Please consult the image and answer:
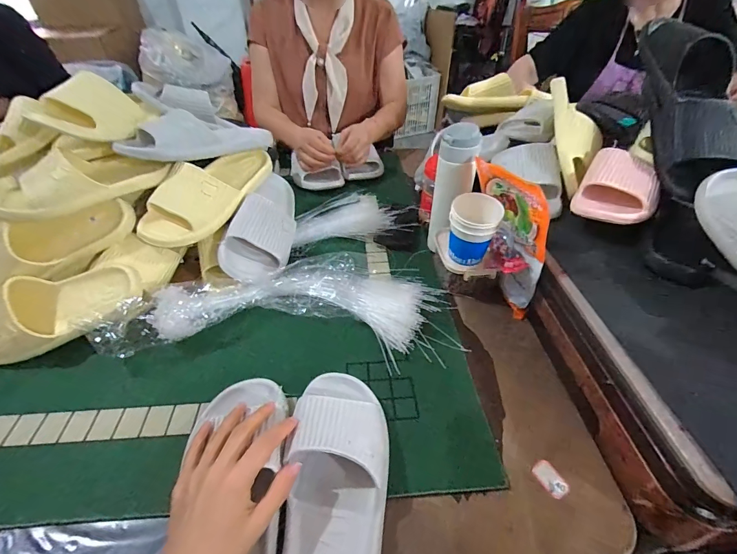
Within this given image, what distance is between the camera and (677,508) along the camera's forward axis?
348 millimetres

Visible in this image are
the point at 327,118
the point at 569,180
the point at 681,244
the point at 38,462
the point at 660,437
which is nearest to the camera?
the point at 660,437

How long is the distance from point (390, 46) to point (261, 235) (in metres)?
0.76

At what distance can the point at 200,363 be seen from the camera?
53.9 centimetres

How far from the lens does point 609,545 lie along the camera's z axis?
0.36m

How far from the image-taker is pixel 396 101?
1056 mm

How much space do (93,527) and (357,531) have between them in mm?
272

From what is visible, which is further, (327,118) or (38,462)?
(327,118)

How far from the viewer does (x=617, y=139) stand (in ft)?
2.00

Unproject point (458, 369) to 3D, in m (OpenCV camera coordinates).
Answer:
(0.123, 0.127, 0.498)

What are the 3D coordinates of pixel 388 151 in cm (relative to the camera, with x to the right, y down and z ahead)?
(6.0, -38.0, 110.7)

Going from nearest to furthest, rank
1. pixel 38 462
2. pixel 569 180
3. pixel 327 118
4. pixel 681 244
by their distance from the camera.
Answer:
pixel 38 462
pixel 681 244
pixel 569 180
pixel 327 118

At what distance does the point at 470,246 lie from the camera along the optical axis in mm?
536

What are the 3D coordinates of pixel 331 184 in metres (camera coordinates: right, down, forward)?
(-0.091, -0.229, 0.907)

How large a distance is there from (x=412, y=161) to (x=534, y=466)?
2.689 feet

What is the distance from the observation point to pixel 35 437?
0.44 metres

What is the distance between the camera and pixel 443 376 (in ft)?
1.62

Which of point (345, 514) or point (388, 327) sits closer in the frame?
point (345, 514)

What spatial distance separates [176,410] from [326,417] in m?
0.21

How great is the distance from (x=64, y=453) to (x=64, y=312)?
7.74 inches

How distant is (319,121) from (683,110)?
85.2 centimetres

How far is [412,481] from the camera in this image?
397 mm

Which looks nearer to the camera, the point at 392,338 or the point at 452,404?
the point at 452,404
